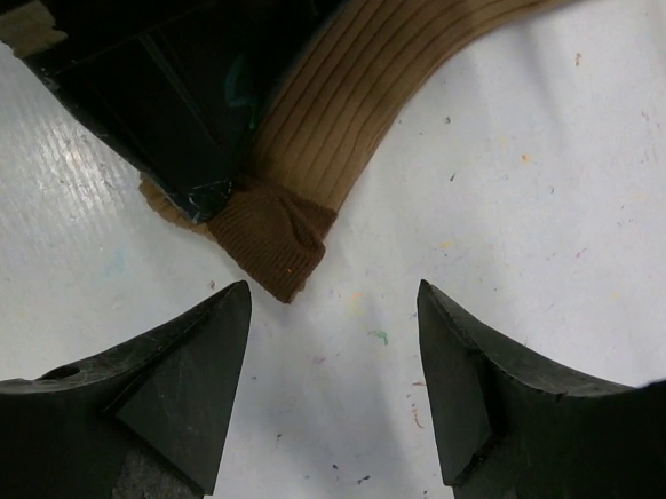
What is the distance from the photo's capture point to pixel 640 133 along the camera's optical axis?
22.3cm

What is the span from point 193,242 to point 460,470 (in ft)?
0.445

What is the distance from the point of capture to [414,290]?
0.682 ft

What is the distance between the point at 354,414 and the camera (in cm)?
20.8

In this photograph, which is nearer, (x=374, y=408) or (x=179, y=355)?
(x=179, y=355)

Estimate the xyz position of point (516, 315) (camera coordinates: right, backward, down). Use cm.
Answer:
(9.1, -22.0, 3.3)

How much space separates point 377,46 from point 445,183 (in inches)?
2.66

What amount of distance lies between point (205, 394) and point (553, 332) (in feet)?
0.607

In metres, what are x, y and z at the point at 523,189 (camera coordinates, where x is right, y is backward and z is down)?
(0.092, -0.214, -0.029)

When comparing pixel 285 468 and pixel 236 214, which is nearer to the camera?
pixel 236 214

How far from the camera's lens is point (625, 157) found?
0.223m

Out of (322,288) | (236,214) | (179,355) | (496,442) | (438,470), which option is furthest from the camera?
(438,470)

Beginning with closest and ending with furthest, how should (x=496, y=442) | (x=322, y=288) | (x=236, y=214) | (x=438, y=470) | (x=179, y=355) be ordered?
1. (x=496, y=442)
2. (x=179, y=355)
3. (x=236, y=214)
4. (x=322, y=288)
5. (x=438, y=470)

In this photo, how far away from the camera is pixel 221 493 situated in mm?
199

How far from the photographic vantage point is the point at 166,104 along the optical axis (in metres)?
0.121

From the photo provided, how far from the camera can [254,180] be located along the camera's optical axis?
17.9 centimetres

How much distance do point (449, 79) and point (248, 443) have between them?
18.6 cm

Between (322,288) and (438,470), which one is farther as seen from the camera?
(438,470)

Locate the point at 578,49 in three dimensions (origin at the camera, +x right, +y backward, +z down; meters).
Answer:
(0.120, -0.211, -0.098)

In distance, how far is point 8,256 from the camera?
17.5 cm

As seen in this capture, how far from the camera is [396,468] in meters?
0.215

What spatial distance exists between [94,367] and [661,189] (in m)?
0.267

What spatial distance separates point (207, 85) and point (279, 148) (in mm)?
61
